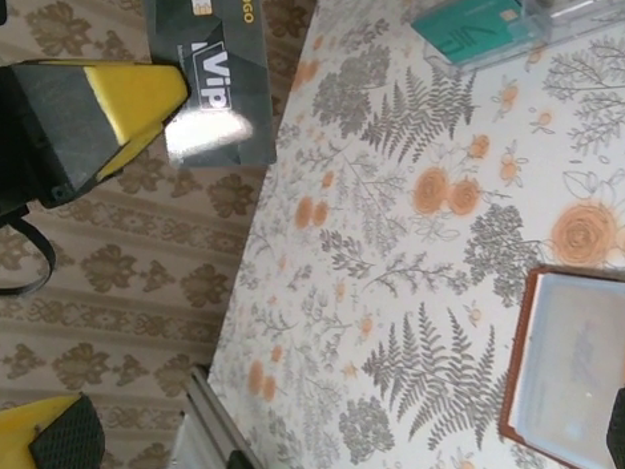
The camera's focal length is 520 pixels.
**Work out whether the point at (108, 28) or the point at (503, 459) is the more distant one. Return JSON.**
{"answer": "point at (108, 28)"}

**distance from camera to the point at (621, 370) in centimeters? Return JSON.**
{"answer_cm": 24.8}

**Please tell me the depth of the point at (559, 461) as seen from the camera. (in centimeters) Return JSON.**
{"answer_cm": 27.3}

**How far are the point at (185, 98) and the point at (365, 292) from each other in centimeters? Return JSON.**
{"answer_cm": 27.6}

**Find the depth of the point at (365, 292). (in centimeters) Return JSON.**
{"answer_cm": 47.0}

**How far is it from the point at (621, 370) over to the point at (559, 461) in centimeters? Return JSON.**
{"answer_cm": 6.4}

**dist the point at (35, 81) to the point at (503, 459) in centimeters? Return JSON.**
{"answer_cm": 31.9}

